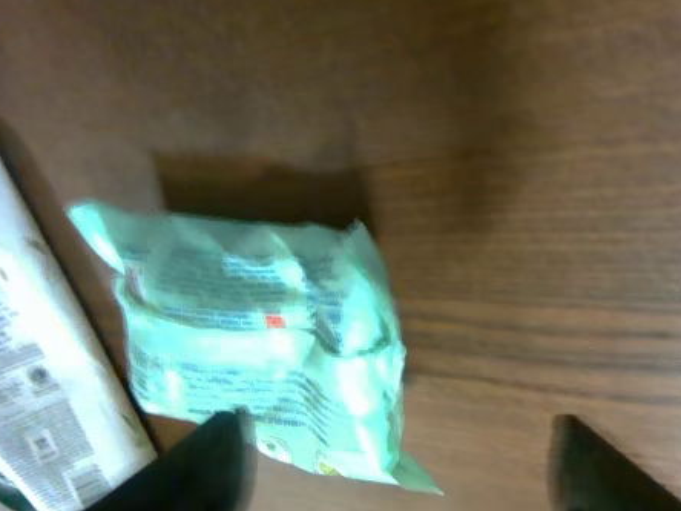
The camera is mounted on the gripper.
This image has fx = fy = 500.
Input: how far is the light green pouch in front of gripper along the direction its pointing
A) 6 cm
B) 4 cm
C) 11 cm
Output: B) 4 cm
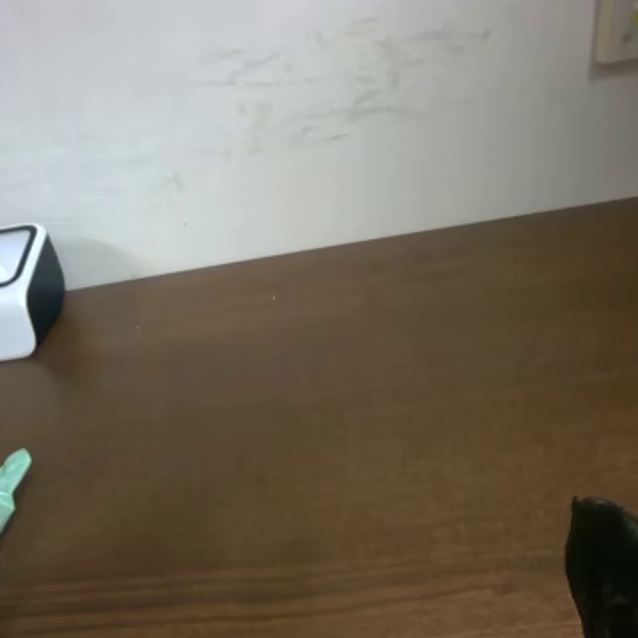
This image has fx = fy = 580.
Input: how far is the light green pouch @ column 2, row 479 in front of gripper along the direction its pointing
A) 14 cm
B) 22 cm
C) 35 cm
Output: B) 22 cm
